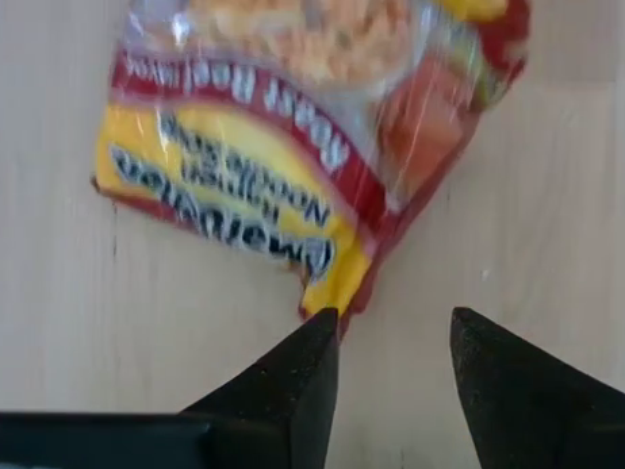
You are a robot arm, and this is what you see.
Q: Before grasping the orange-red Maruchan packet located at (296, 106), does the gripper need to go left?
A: yes
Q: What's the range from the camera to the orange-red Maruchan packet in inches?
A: 5.4
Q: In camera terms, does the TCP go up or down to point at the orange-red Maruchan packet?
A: up
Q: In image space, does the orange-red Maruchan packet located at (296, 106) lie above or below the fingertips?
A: above
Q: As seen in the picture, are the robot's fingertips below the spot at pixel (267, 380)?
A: no
